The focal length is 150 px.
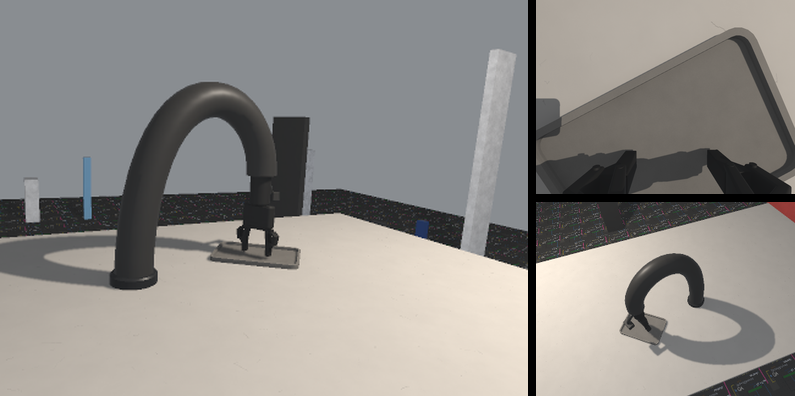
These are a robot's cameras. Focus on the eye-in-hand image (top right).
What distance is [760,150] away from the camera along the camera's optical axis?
13.6 centimetres

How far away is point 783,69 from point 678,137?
0.375 ft

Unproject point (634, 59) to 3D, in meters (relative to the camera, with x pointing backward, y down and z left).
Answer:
(-0.125, -0.033, 0.026)

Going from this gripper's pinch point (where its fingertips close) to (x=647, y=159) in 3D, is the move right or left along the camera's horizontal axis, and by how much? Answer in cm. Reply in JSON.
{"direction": "left", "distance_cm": 2.2}

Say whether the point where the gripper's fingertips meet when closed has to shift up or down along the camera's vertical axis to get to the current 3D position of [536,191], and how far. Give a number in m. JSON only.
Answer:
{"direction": "down", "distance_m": 0.032}

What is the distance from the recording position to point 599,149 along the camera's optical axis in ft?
0.417

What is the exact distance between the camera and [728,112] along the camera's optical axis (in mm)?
131

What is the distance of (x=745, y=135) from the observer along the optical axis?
134mm

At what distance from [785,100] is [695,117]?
0.285 ft

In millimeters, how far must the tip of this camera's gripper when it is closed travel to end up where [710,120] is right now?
47

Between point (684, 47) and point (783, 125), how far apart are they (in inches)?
4.48

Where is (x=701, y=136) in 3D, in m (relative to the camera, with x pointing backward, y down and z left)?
(-0.131, 0.035, -0.033)

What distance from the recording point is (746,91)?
130mm

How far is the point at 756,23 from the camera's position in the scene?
0.128m

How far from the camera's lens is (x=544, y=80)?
0.401 ft

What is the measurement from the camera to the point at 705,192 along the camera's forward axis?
0.449 ft

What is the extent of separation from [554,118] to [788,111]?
0.699 feet

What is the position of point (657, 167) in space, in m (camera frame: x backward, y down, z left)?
(-0.132, 0.064, 0.007)

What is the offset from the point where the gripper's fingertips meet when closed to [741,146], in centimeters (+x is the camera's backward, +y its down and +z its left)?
(-0.9, -0.8, -6.5)

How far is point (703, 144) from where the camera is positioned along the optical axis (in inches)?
5.21

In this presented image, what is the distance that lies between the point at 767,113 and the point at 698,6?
114mm

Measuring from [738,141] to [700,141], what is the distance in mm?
35
